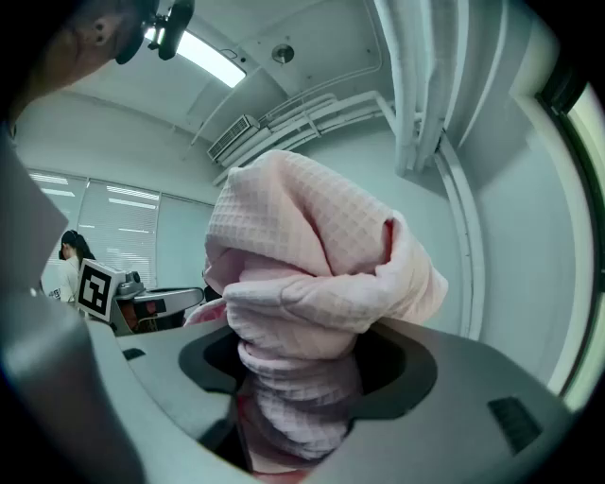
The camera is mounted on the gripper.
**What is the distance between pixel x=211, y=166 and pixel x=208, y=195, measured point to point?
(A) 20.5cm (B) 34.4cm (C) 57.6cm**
C

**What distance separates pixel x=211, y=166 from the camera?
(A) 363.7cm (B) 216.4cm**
B

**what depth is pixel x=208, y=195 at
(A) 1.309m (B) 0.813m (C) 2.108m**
C

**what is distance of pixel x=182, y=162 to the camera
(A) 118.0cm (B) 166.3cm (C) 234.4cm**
B

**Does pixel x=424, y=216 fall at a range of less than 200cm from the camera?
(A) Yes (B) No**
A

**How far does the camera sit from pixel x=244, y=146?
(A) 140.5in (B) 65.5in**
B

